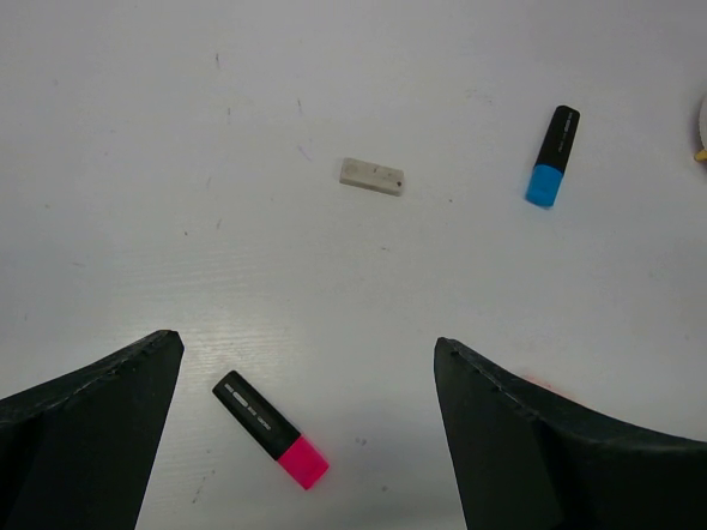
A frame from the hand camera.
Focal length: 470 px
Q1. To grab the blue-ended black marker seen at (559, 140), do I steer left or right?
A1. right

Q2. Which direction and how far sideways to align the fingertips with the small whitish eraser seen at (373, 176), in millimetres? Just the number. Use signs: + is right.
A2. 47

Q3. if the hand moves 600 millimeters straight ahead, does it still fall short of the blue-ended black marker seen at (559, 140)
A3. No.

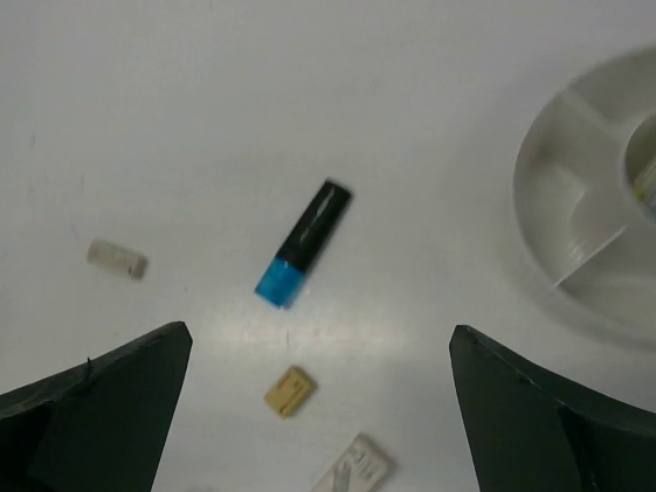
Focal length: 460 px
Q4. To grab the small yellow eraser seen at (295, 386), do I steer left or right?
A4. left

Q5. Which direction and how far sideways to align the fingertips with the blue-ended black marker seen at (280, 285), in millimetres? Just the number. Use signs: + is right.
A5. -37

Q6. if the hand moves 200 millimeters straight ahead, does it still fall short of the small yellow eraser seen at (295, 386)
A6. No.

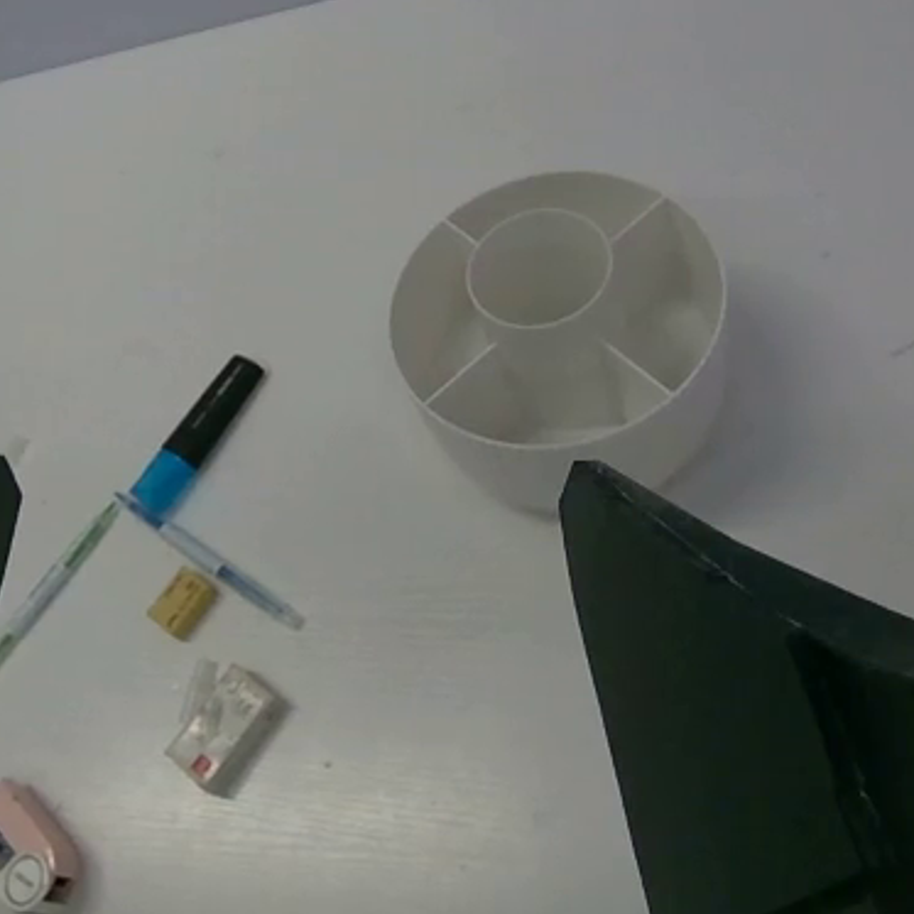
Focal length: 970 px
Q7. To grab the small whitish eraser seen at (231, 726), do I steer left or right?
A7. left

Q8. Which direction and how far sideways to align the fingertips with the blue-ended black marker seen at (177, 464), in millimetres? Just the number. Use signs: + is right.
A8. -77

Q9. if the hand moves 60 millimeters straight ahead, does it still fall short of the small whitish eraser seen at (231, 726)
A9. Yes.

